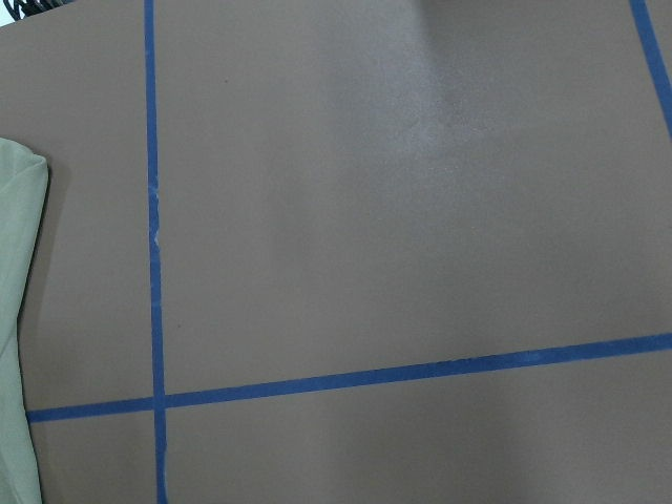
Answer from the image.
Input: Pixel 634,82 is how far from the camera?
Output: 34.2 cm.
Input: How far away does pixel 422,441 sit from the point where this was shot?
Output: 33.0 cm.
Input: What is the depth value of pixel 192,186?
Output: 41.6 cm.
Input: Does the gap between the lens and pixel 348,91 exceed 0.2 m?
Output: Yes.
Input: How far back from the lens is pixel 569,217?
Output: 33.6 cm.
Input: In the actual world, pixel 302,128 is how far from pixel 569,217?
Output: 21.4 cm.
